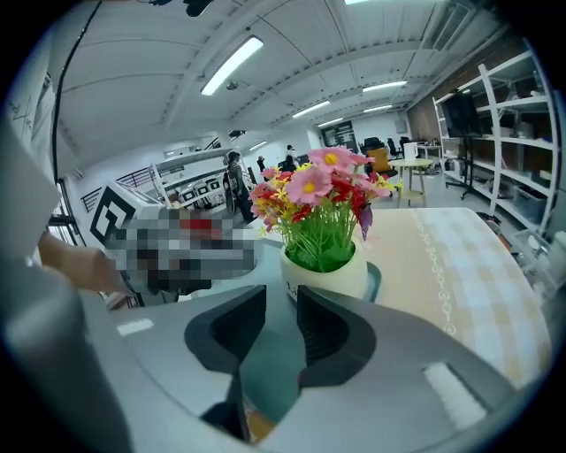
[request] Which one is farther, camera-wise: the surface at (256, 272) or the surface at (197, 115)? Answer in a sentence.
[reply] Between the surface at (256, 272) and the surface at (197, 115), the greater distance from the camera belongs to the surface at (197, 115).
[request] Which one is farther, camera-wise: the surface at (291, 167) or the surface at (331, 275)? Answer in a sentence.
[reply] Between the surface at (291, 167) and the surface at (331, 275), the greater distance from the camera belongs to the surface at (291, 167).
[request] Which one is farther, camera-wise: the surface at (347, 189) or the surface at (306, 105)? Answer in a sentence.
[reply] Between the surface at (347, 189) and the surface at (306, 105), the greater distance from the camera belongs to the surface at (306, 105).
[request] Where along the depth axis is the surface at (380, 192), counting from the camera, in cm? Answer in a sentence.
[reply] Seen from the camera, the surface at (380, 192) lies at a depth of 9.8cm.
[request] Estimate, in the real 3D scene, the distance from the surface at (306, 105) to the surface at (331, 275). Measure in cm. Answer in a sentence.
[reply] The Euclidean distance from the surface at (306, 105) to the surface at (331, 275) measures 446.8cm.
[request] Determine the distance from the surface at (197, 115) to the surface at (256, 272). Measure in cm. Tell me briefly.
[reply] Straight-line distance, the surface at (197, 115) to the surface at (256, 272): 338.6cm.
